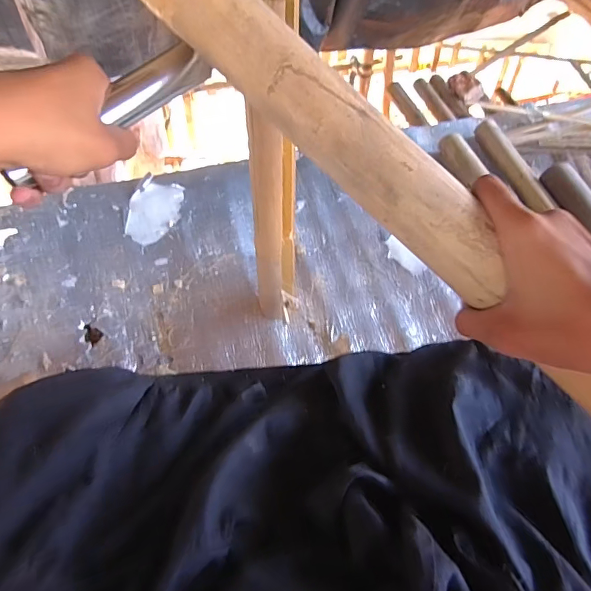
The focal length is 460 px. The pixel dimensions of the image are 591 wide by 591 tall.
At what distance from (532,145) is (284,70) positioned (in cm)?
94.9

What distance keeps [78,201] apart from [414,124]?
80.1 centimetres

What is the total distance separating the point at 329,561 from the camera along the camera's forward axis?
0.45 meters

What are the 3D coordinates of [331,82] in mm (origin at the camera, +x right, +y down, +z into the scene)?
(24, -142, 290)

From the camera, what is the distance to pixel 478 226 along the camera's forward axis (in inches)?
11.67

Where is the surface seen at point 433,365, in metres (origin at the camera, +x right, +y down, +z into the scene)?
(0.174, 0.084, 0.581)

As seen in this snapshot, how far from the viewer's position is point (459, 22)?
51.00 inches

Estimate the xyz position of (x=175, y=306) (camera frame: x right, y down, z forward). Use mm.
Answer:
(-208, 13, 801)

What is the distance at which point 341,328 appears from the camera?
2.586 feet

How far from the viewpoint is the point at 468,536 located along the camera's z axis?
42.5cm

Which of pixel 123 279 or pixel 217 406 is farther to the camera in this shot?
pixel 123 279

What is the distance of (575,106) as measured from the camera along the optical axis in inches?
46.55

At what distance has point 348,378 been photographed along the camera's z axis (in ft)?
1.89

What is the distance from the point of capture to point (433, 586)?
38.7 centimetres

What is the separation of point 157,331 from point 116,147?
1.692ft

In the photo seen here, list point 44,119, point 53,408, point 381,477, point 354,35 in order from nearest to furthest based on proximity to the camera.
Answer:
1. point 44,119
2. point 381,477
3. point 53,408
4. point 354,35

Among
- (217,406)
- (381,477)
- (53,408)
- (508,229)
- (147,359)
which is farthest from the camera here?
(147,359)

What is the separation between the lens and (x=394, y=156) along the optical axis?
0.29 meters

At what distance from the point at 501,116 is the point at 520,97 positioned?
44.29 inches

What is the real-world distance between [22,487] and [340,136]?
455mm

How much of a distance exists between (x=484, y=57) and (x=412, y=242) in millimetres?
1748

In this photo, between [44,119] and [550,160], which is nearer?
[44,119]
